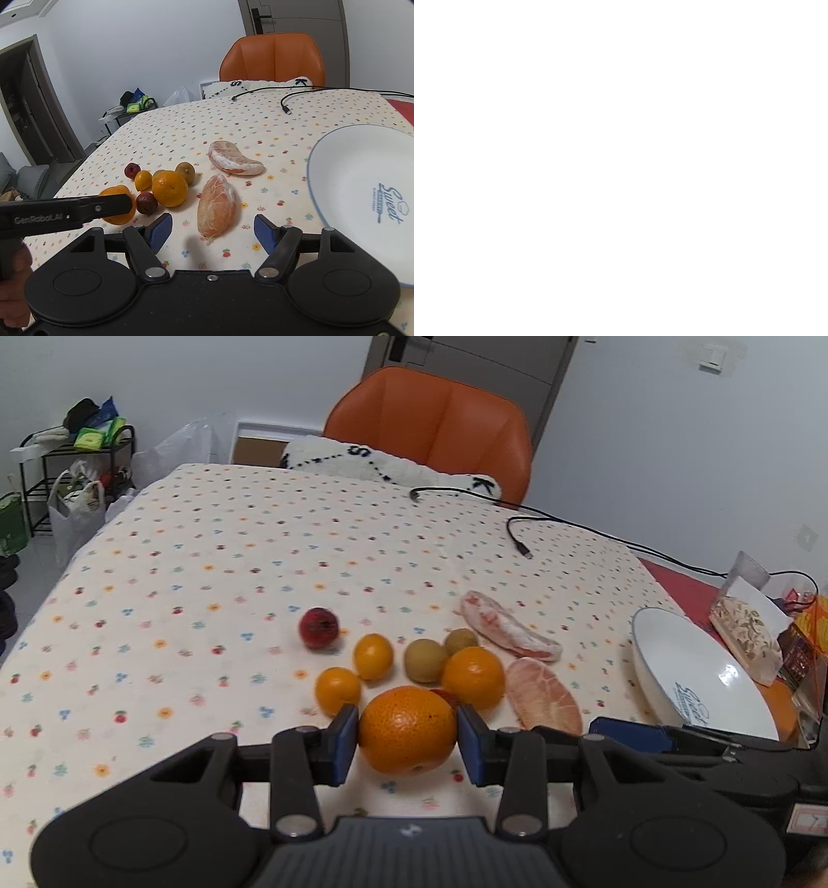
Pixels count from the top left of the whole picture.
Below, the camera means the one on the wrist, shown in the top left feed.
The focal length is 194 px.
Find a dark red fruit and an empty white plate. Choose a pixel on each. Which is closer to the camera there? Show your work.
Dark red fruit: pixel (146, 202), depth ≈ 20.0 cm
Empty white plate: pixel (343, 165), depth ≈ 17.7 cm
Compare the depths: 17.7 < 20.0
Closer: empty white plate
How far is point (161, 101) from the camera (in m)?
1.84
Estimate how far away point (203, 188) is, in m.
0.21
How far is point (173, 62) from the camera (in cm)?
155.0
